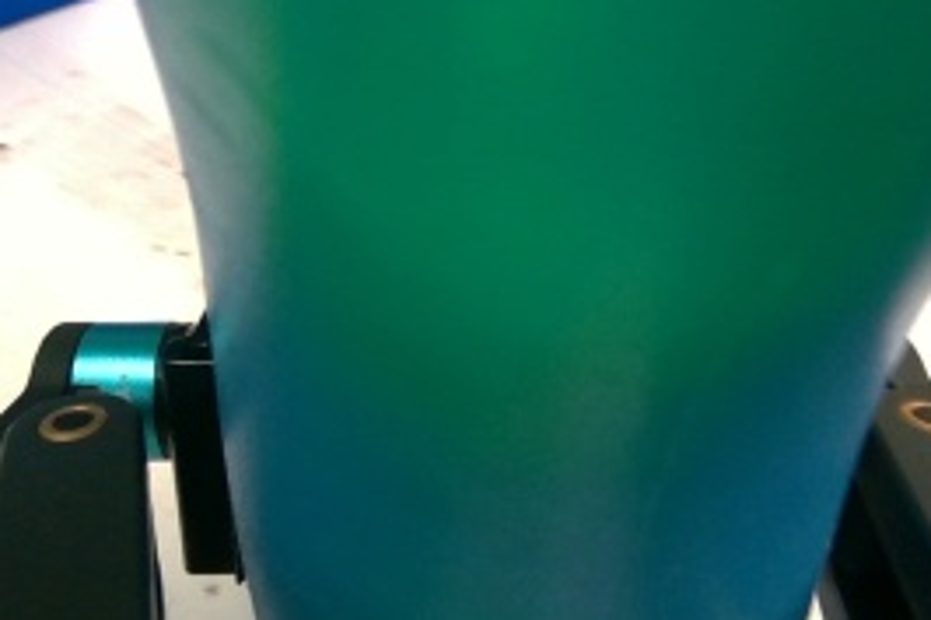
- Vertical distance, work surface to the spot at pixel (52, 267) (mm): 0
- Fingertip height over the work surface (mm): 91
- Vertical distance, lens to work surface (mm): 170
